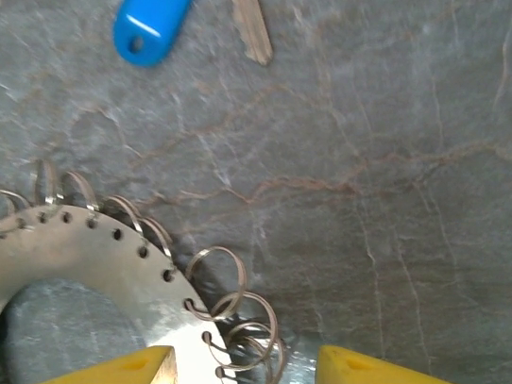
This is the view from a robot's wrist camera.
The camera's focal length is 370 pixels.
Input: If the blue-tagged key at pixel (x=148, y=24) were stacked directly on top of the silver key at pixel (x=248, y=19), which way would the blue-tagged key at pixel (x=148, y=24) have to shift sideways in the image: left or right?
Output: right
Input: Spin the picture a full turn in its own plane. Which side of the blue-tagged key at pixel (x=148, y=24) is the silver key at pixel (x=248, y=19) on then, right or left?
Output: right
